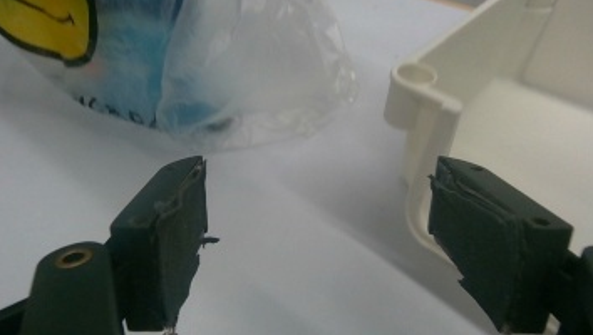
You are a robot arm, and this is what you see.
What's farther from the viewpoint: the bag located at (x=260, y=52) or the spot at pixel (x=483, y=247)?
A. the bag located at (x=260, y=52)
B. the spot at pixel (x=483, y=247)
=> A
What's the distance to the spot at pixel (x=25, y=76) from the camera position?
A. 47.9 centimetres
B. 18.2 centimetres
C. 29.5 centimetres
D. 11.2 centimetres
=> C
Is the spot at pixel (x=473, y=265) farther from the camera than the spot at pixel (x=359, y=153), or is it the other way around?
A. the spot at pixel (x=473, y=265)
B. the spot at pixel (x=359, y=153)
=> B
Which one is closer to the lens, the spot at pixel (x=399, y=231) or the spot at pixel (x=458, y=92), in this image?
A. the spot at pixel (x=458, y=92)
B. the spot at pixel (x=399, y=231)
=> B
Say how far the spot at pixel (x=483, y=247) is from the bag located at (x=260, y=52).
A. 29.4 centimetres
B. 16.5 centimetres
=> B
